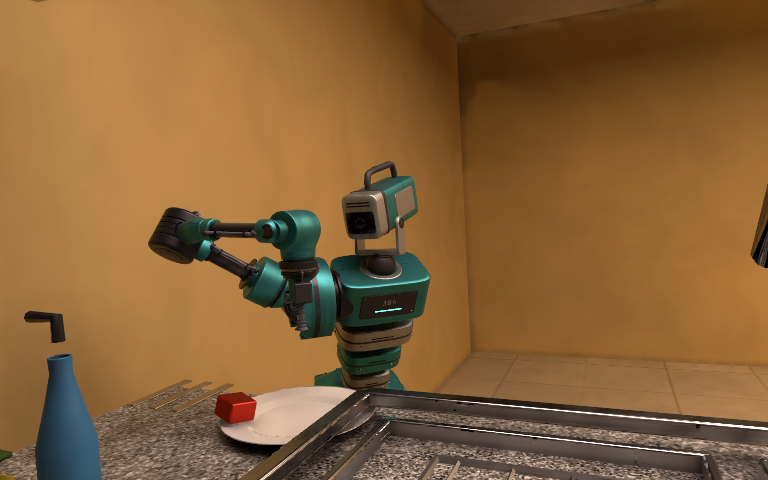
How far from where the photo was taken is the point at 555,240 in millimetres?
4368

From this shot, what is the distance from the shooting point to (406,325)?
1.325 metres

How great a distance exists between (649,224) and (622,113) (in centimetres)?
87.2

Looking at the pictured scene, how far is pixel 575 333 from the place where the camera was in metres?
4.360

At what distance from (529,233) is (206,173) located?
3.275m

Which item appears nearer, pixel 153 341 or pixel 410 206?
pixel 410 206

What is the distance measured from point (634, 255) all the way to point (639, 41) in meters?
1.612

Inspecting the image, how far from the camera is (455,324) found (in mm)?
4262

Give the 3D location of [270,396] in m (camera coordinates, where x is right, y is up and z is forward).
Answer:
(-0.213, -0.293, 1.007)

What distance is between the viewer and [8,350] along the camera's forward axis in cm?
112.3

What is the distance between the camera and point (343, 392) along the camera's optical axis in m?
1.007

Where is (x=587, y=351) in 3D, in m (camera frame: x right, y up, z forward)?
(1.641, -0.899, 4.334)

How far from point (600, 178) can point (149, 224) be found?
3620 mm

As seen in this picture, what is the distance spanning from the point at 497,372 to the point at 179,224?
344.3 cm

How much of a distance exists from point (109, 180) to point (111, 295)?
0.954 ft

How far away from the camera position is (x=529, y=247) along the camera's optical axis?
175.31 inches

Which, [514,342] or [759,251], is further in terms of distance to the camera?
[514,342]

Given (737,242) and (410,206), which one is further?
(737,242)

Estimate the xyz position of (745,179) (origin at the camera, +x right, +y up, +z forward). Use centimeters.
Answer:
(257.8, 43.1, 383.3)

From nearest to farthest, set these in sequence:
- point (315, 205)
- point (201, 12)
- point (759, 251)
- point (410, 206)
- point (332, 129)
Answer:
point (759, 251) → point (410, 206) → point (201, 12) → point (315, 205) → point (332, 129)

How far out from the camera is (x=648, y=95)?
4.033 meters

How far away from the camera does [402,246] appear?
1246 mm

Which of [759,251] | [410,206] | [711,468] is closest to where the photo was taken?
[759,251]
